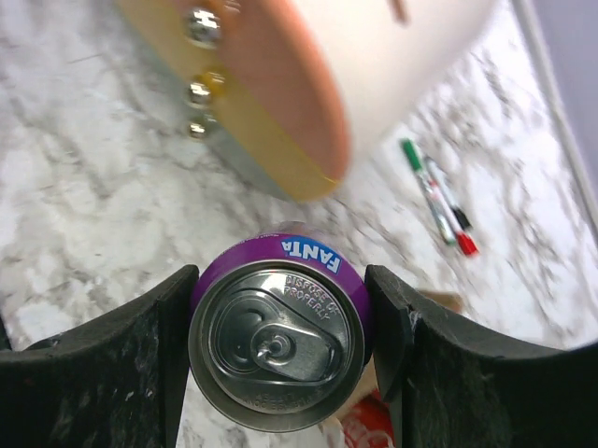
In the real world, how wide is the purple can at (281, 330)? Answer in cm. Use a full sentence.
The real width of the purple can at (281, 330) is roughly 6.0 cm.
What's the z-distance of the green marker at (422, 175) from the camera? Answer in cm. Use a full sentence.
Looking through the camera, the green marker at (422, 175) is about 45.0 cm away.
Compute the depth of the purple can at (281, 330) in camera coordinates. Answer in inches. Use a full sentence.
The camera sees the purple can at (281, 330) at a depth of 4.3 in.
